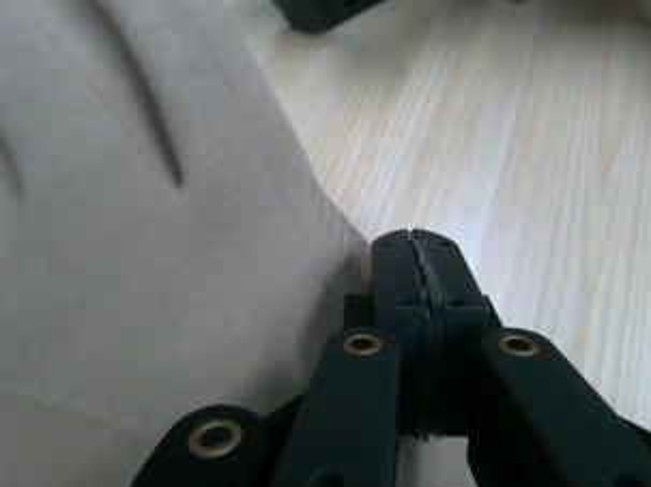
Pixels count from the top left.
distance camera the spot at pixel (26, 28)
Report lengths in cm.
10.5 centimetres.
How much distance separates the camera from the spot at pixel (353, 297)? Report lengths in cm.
9.2 centimetres.
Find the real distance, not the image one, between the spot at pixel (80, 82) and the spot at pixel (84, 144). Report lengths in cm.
1.6 centimetres.
